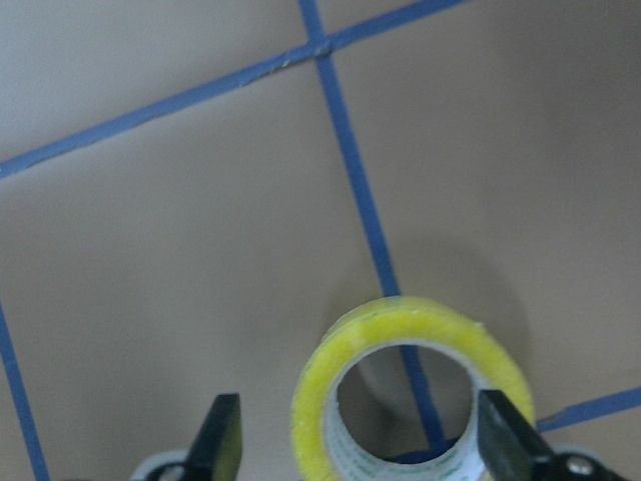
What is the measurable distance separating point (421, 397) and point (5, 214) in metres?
0.273

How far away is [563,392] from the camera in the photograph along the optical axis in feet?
0.818

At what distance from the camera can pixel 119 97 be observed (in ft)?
0.909

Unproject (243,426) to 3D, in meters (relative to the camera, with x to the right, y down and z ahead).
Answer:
(-0.048, 0.109, 0.268)

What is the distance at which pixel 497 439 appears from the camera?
13.2 centimetres

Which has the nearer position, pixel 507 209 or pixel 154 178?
pixel 507 209

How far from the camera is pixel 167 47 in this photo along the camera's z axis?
274 millimetres

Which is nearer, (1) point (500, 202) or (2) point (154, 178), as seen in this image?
(1) point (500, 202)

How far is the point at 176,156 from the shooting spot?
10.75 inches

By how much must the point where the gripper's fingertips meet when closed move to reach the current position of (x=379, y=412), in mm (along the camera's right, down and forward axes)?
(19, 38, 100)

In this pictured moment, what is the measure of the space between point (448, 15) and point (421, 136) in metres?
0.069

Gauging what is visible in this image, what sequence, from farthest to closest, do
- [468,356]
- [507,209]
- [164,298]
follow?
[164,298], [507,209], [468,356]

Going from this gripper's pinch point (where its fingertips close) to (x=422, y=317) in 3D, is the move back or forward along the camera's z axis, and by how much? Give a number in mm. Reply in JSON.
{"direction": "forward", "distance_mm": 49}

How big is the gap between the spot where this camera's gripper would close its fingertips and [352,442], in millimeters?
109

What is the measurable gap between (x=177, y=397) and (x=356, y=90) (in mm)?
206

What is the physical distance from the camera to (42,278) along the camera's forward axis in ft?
0.925

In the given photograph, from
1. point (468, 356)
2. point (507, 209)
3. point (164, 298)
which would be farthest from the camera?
point (164, 298)

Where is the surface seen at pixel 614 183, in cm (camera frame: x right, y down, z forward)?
(15.4, -2.9, 24.7)

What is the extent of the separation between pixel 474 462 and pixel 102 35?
1.049 feet

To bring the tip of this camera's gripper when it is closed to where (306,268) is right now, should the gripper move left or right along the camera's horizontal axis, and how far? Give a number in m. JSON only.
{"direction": "left", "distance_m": 0.022}

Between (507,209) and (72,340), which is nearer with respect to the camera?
(507,209)

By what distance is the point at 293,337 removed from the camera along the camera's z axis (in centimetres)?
26.5

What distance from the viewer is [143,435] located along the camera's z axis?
27.4 cm

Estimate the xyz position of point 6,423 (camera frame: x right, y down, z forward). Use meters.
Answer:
(-0.198, 0.115, 0.284)

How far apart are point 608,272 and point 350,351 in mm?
148

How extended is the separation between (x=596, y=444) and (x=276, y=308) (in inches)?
7.41

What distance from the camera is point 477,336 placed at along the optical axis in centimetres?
20.7
